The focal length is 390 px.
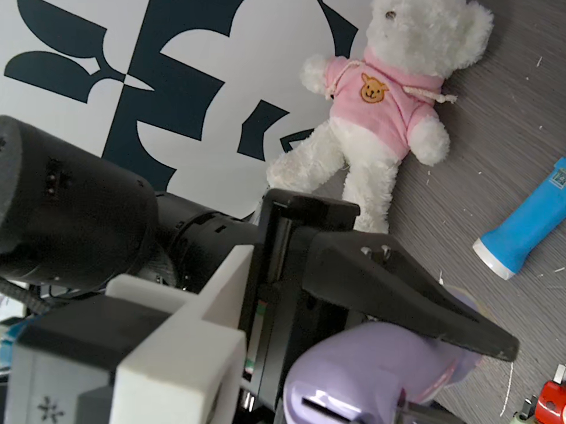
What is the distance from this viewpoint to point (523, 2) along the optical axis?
1.372ft

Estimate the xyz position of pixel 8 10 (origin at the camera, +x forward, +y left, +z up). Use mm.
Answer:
(499, 297, 205)

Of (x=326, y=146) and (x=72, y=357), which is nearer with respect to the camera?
(x=72, y=357)

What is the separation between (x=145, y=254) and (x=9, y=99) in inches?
18.38

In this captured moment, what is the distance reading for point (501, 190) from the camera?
0.40 metres

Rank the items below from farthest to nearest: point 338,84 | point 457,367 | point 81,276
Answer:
point 338,84 > point 81,276 > point 457,367

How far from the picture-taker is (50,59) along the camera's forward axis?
53.9 centimetres

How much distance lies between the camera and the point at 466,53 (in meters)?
0.43

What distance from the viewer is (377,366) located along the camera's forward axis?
116 mm

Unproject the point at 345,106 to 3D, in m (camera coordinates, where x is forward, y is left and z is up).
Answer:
(0.491, -0.081, 0.121)

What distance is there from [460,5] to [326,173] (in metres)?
0.23

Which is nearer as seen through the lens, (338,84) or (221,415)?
(221,415)

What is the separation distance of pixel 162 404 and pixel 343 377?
53mm

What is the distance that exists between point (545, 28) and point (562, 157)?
0.14 m

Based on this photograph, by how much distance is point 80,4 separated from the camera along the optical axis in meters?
0.52

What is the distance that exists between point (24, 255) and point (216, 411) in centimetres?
10.7

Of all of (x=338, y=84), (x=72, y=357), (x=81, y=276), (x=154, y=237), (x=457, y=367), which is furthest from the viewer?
(x=338, y=84)

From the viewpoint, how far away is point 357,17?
25.05 inches

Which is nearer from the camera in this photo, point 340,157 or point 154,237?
point 154,237

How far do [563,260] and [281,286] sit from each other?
0.33 meters

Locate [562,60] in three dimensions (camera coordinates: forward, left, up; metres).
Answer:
(0.373, -0.286, 0.144)

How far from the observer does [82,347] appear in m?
0.09

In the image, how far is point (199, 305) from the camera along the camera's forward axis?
11.9 centimetres
